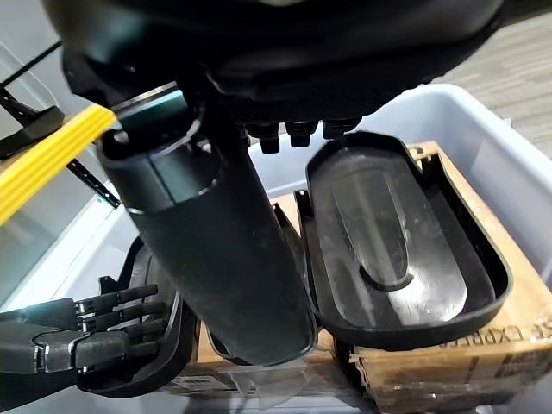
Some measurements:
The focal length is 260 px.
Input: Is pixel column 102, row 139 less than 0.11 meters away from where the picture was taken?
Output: Yes
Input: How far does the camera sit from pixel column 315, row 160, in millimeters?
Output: The depth is 366 millimeters.
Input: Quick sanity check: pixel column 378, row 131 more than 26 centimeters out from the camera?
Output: Yes
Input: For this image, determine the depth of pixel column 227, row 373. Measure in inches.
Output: Around 12.5 inches.
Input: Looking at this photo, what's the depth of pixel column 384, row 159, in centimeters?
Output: I'd say 32.2 centimeters.
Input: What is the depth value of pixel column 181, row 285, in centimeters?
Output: Around 8.4 centimeters.
